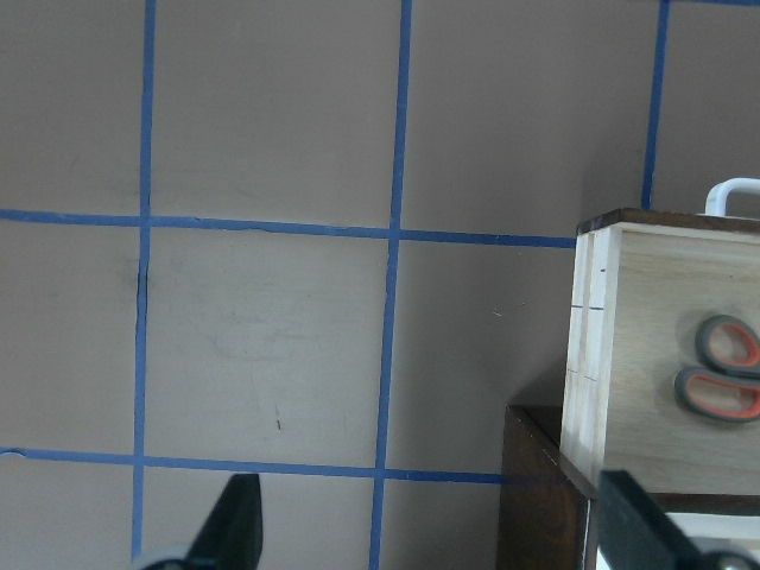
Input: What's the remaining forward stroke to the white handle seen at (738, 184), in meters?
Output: 0.237 m
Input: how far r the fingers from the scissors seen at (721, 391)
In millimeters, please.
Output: 357 mm
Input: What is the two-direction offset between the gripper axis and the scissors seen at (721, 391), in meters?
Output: right 0.246 m, down 0.050 m
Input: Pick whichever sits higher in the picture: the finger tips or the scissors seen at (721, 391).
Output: the scissors seen at (721, 391)
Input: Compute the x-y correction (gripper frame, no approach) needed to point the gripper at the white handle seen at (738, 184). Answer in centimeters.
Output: right 23.8 cm, up 10.5 cm
